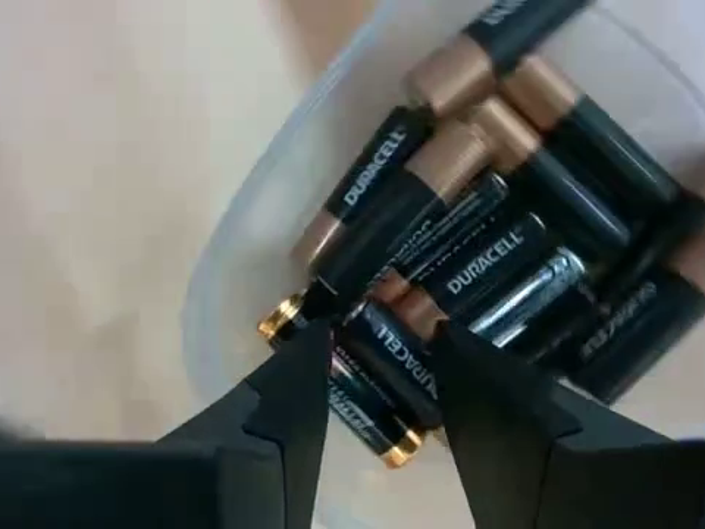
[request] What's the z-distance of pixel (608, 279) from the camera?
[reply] about 0.123 m
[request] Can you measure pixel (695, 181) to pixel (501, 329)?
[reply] about 0.063 m
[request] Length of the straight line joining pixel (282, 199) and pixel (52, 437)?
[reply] about 0.119 m
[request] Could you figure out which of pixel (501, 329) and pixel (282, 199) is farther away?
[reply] pixel (282, 199)
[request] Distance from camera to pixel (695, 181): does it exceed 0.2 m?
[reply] nope
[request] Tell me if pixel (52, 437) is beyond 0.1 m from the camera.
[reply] yep
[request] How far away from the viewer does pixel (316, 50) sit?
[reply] about 0.137 m
